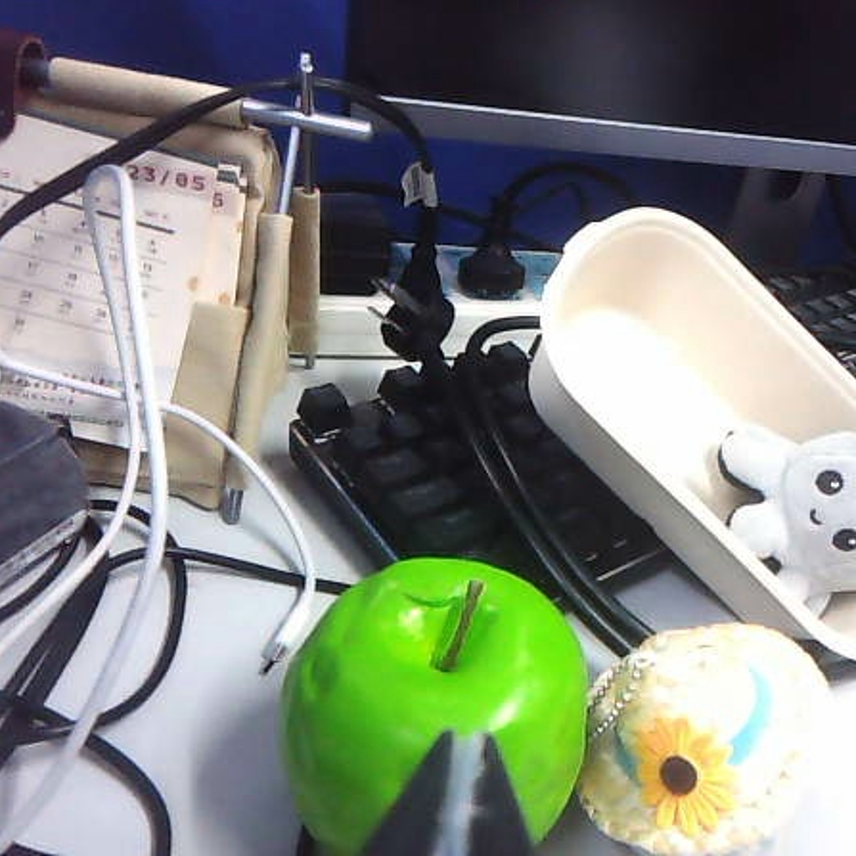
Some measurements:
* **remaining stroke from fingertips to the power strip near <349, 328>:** 35.3 centimeters
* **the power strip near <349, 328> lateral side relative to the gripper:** left
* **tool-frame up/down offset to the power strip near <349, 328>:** 11.0 centimeters down
